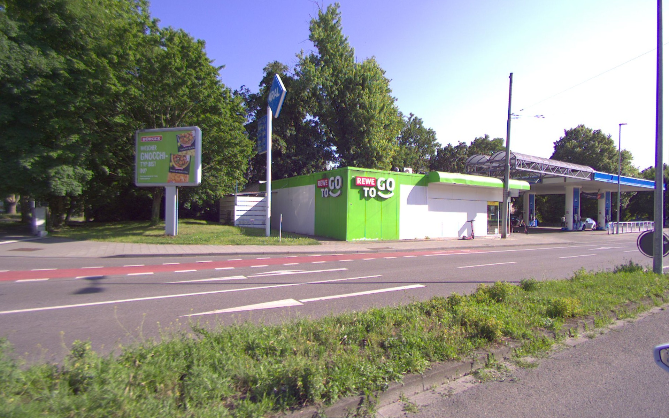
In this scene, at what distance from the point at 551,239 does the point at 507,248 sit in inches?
357

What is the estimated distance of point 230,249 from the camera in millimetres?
13303

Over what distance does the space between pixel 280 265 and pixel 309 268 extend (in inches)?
39.2

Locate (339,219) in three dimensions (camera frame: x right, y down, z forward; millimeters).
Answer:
(105, 436, 18348)

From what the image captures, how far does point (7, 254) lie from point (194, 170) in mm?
7559

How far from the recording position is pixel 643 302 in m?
5.68

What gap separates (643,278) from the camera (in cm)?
700

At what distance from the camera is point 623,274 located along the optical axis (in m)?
7.17

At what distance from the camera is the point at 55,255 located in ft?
40.5

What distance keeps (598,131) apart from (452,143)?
23.3 m

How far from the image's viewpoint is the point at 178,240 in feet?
51.5

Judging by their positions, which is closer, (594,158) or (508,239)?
(508,239)

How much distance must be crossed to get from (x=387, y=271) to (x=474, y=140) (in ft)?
198

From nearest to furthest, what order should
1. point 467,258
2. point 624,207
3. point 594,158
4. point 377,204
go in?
point 467,258 < point 377,204 < point 594,158 < point 624,207

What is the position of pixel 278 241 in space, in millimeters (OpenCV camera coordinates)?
(-2770, 1342, 16158)

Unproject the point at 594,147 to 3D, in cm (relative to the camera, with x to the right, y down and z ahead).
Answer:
(4130, -982, 5501)

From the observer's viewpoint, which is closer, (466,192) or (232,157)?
(232,157)

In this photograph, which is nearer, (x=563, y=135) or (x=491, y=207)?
(x=491, y=207)

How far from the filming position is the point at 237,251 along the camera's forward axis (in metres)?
13.4

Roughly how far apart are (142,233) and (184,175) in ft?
11.5

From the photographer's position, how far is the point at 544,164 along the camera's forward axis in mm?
31423

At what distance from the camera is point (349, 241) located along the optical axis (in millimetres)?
17293

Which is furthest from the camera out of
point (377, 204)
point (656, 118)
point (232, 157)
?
point (232, 157)
